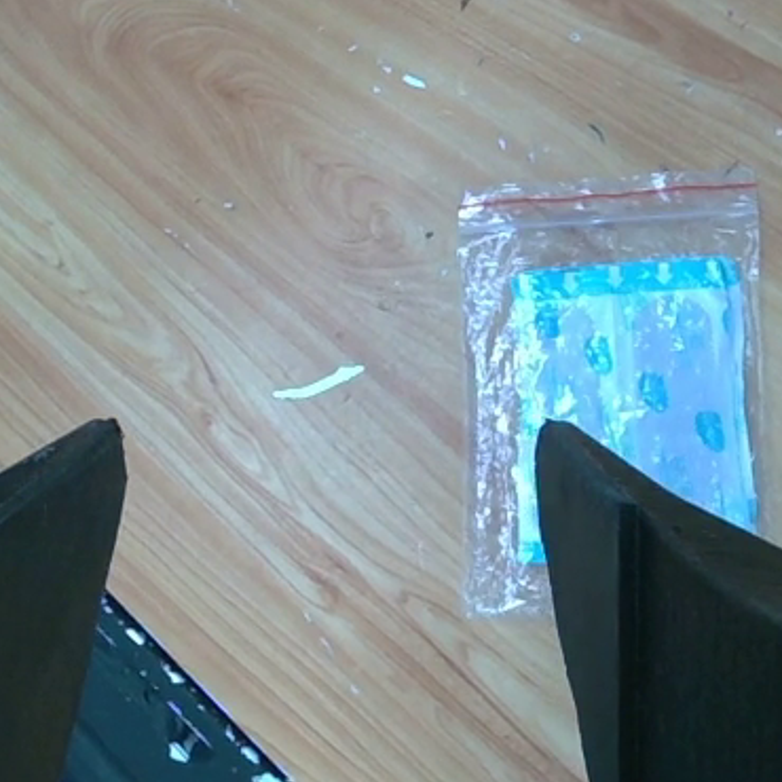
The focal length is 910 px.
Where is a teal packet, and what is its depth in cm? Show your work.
Position in the image: (605, 265)
Opposite edges: (471, 395), (752, 392)
Size in the image = sqrt((752 - 471)^2 + (395 - 392)^2) = 281 px
True size ≈ 8.2 cm
Depth = focal length * true size / size in the image = 910 * 8.2 / 281 = 26.6 cm
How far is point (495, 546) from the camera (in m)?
0.282
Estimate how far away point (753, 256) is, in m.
0.263
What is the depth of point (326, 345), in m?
0.309
